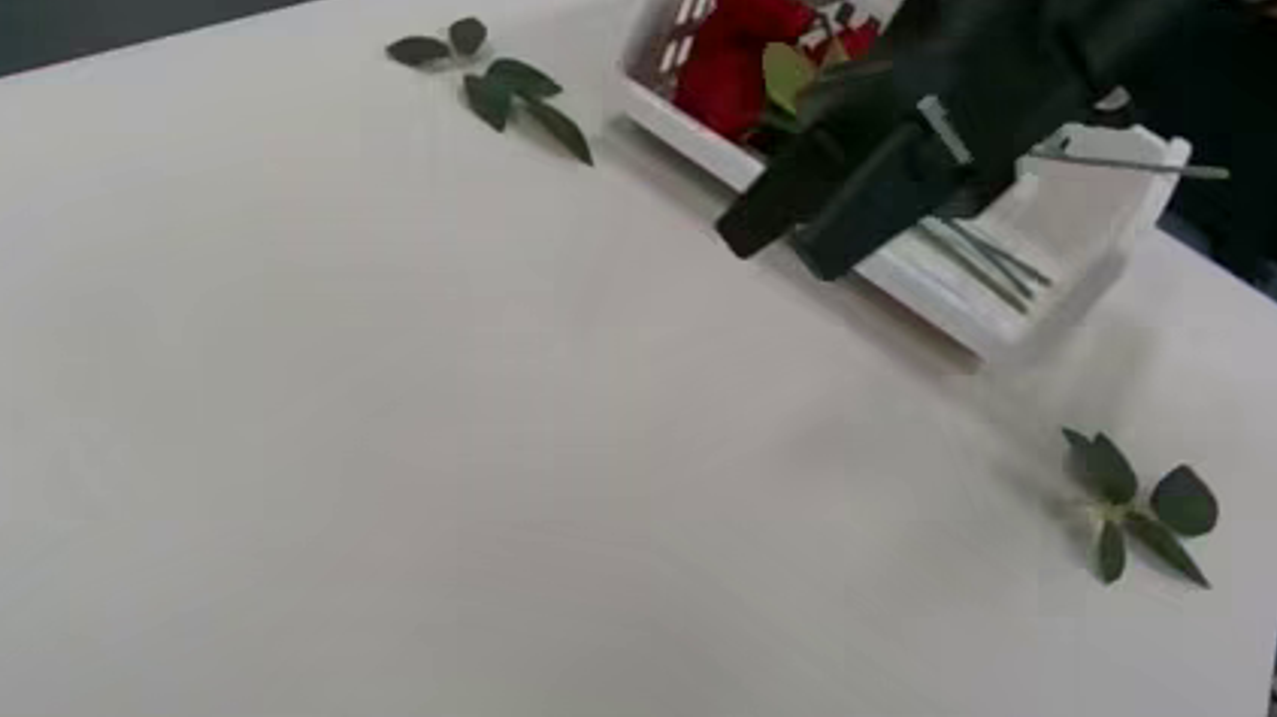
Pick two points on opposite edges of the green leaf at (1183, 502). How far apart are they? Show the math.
True size: about 4.3 cm
Edges: (1162, 481), (1213, 532)
Size in the image = sqrt((1213 - 1162)^2 + (532 - 481)^2) = 72 px
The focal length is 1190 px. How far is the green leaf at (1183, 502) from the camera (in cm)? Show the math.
Depth = focal length * true size / size in the image = 1190 * 4.3 / 72 = 71.1 cm
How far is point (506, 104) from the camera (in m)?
0.795
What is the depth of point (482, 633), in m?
0.482
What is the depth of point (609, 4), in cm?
99.3
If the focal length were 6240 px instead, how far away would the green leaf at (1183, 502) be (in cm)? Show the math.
Depth = focal length * true size / size in the image = 6240 * 4.3 / 72 = 372.7 cm
